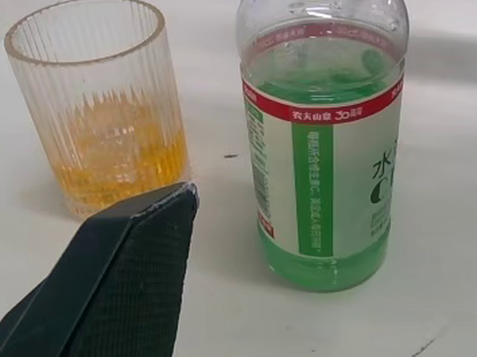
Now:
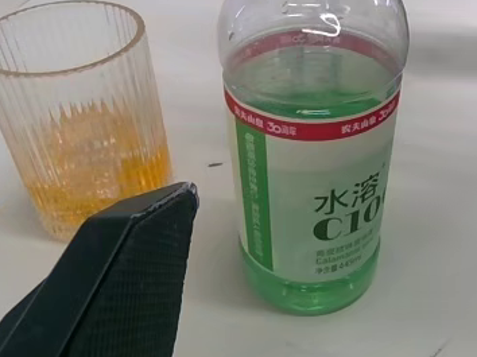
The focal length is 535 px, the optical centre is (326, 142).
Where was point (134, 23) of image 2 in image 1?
[155, 18]
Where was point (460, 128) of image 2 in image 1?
[471, 131]
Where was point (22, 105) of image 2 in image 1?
[49, 92]
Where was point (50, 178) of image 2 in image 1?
[74, 162]
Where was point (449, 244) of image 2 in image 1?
[450, 242]
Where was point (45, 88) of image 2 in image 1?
[70, 77]
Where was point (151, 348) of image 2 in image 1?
on the gripper
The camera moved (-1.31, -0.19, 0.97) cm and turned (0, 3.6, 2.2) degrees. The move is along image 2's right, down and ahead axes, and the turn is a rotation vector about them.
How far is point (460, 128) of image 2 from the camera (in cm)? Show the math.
In image 1: (471, 131)
Lens distortion: small
With the camera's turn undone = (471, 131) rotated by (0, -3.6, -2.2) degrees = (435, 126)
Parallax in x = 435 - 460 = -25 px
Pixels from centre = 435 - 326 = 109 px
Depth = (focal length * move right - pixels from centre * move ahead) / parallax = (535 * (-1.31) - 109 * 0.97) / (-25) = (-700.85 - 105.73) / (-25) = -806.58 / (-25) = 32.3 cm
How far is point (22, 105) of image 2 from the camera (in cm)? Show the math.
In image 1: (49, 92)
Lens distortion: small
With the camera's turn undone = (49, 92) rotated by (0, -3.6, -2.2) degrees = (3, 102)
Parallax in x = 3 - 22 = -19 px
Pixels from centre = 3 - 326 = -323 px
Depth = (focal length * move right - pixels from centre * move ahead) / parallax = (535 * (-1.31) - (-323) * 0.97) / (-19) = (-700.85 - (-313.31)) / (-19) = -387.54 / (-19) = 20.4 cm
